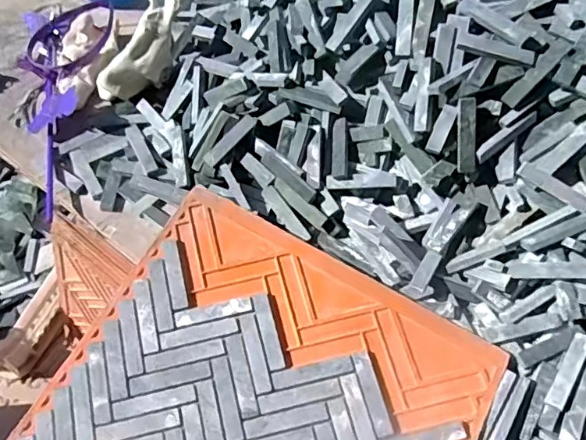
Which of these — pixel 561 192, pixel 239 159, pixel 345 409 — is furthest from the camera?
pixel 239 159

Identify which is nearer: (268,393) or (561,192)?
(268,393)

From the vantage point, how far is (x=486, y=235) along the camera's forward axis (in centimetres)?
48.3

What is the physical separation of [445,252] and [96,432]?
1.053 feet

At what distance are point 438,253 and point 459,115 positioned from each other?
118 mm

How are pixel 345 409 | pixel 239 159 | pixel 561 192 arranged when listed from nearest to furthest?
pixel 345 409, pixel 561 192, pixel 239 159

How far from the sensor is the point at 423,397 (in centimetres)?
42.5

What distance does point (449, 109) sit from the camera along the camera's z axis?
1.536ft

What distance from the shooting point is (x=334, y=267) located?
18.45 inches

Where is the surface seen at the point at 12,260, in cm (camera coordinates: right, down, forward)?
(-48.6, 7.0, 88.9)

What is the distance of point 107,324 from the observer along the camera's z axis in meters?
0.43

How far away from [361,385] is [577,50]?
1.042ft

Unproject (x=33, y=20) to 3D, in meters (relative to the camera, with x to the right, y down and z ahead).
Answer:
(-0.303, -0.233, 0.599)

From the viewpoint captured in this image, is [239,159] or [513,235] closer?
[513,235]

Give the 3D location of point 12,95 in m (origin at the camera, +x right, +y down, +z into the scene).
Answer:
(-0.304, -0.135, 0.554)

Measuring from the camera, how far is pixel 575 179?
1.585 feet

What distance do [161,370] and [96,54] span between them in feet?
1.16

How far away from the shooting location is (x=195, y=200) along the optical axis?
0.49 meters

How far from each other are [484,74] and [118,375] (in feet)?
1.26

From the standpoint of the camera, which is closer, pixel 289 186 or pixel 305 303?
pixel 305 303

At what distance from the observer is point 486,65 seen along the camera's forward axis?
455 millimetres

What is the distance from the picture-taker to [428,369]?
1.424 ft

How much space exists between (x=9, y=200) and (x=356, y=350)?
2.489 feet
